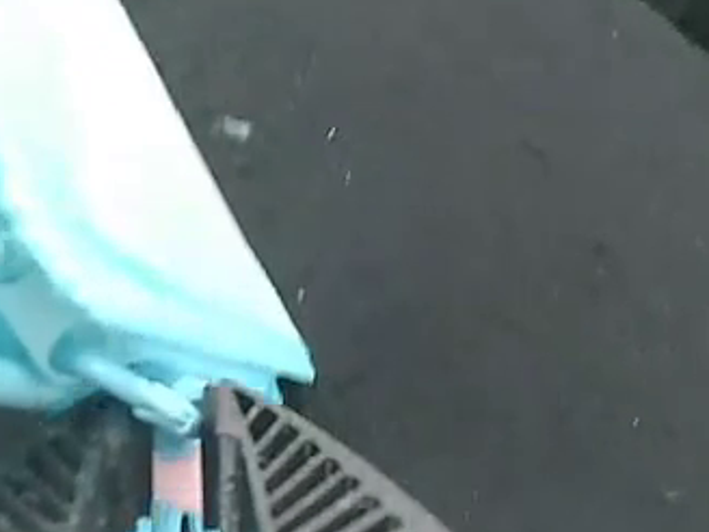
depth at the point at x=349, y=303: 29.1 cm
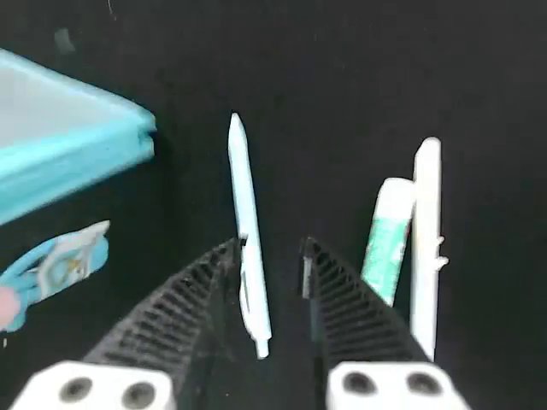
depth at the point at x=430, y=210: 24.9 cm
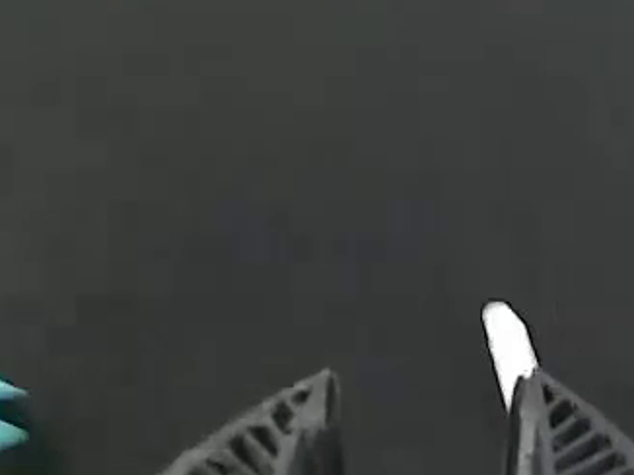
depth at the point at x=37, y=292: 34.3 cm
